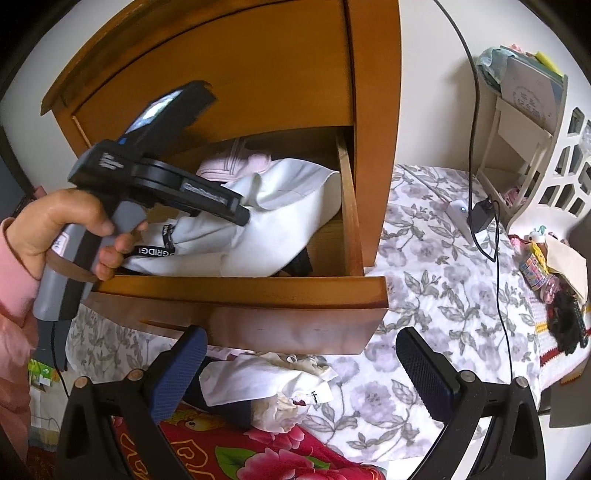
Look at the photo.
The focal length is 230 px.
Q1. I want to know how far pixel x=433, y=94 is from the camera. (Unit: centimeters) Number only.
A1. 38.4

Q2. From the camera's point of view, is pixel x=275, y=395 more than 10 cm away? (Y/N)
A2. Y

Q3. Can you tell how far pixel x=185, y=278 is from the camera? (Unit: centimeters) Number only.
A3. 13.1

Q4. Measured from the camera, is pixel x=470, y=350 farther than pixel x=112, y=235? (Y/N)
A4. Y

